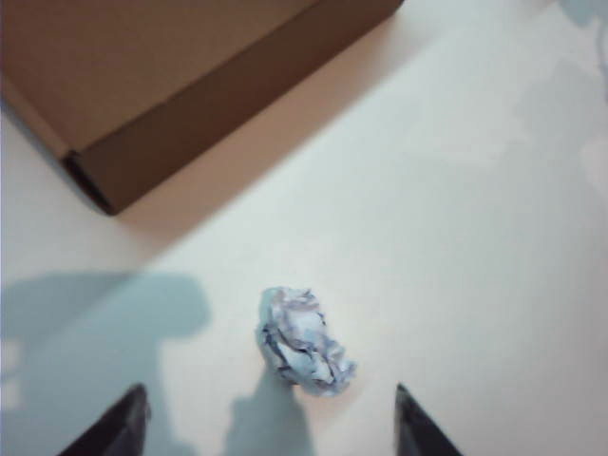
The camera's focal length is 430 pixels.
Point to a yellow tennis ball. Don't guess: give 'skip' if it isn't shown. skip
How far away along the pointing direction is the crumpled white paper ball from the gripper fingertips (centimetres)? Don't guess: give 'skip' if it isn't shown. 7.4
